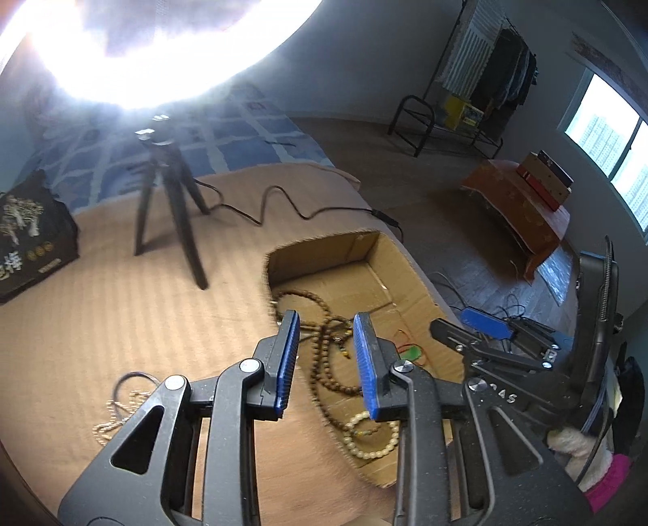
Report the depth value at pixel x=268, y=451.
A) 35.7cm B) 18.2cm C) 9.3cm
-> B
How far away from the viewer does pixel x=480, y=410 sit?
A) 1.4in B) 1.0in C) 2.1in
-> C
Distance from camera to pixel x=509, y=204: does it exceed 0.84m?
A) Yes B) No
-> A
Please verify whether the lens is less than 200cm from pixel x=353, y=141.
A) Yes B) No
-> A
